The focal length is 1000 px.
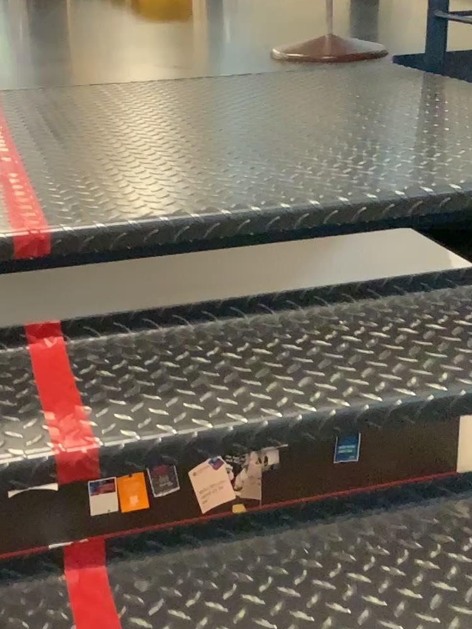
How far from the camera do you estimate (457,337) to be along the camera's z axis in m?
1.39

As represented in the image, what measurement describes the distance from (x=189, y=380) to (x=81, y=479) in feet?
0.71

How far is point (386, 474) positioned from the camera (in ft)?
4.27

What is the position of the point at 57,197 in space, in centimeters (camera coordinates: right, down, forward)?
(-27, -18, 151)

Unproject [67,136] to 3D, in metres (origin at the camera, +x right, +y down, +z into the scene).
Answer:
(-0.32, -0.34, 1.91)

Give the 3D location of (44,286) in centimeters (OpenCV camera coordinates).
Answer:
(-46, -7, 240)

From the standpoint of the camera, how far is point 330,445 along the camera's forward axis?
48.7 inches

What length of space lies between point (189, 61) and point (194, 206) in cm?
144

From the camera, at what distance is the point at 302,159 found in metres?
1.69

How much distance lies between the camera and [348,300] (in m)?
1.54

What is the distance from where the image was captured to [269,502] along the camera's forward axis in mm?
1267

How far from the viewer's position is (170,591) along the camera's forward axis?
1.15 metres

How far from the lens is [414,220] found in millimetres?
1572

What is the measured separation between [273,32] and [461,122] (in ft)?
4.50

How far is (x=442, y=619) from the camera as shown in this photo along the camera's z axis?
3.62 feet
